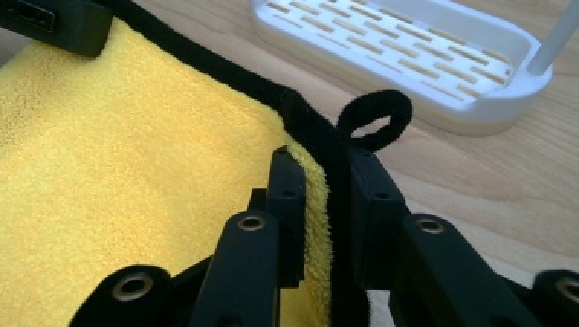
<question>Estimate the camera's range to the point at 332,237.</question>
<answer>8.8 cm</answer>
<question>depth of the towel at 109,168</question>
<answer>12.2 cm</answer>
